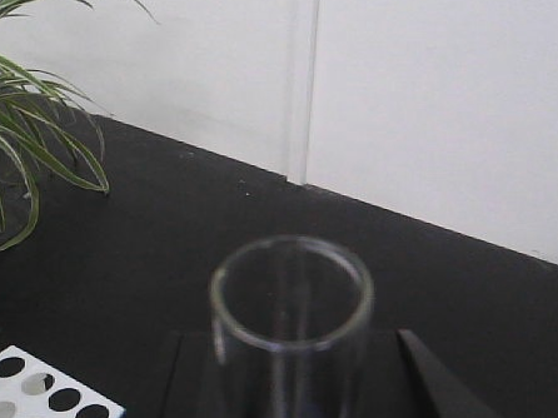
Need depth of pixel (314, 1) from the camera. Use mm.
839mm

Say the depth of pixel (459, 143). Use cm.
81.2cm

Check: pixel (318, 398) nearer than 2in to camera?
no

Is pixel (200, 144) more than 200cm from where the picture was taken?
no

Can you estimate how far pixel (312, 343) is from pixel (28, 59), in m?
1.268m

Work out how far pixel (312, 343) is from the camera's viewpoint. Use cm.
8.1cm

